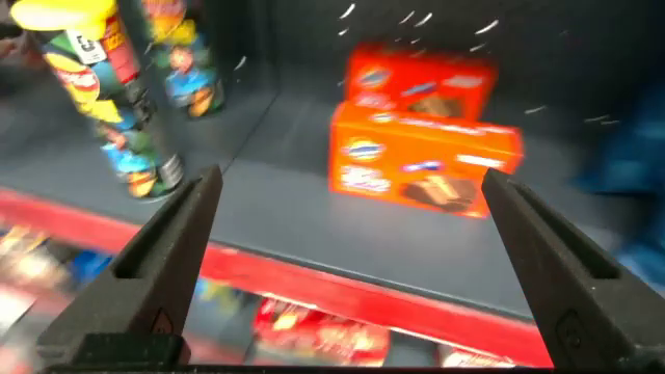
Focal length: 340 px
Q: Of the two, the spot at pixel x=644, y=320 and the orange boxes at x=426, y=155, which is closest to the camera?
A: spot at pixel x=644, y=320
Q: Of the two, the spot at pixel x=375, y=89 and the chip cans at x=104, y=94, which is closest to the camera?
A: chip cans at x=104, y=94
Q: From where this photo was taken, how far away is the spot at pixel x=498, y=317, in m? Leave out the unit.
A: 0.31
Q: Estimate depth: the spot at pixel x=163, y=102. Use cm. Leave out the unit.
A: 51
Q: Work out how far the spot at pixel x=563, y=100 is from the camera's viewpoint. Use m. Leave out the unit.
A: 0.44
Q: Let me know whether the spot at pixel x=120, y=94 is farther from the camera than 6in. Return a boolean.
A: true
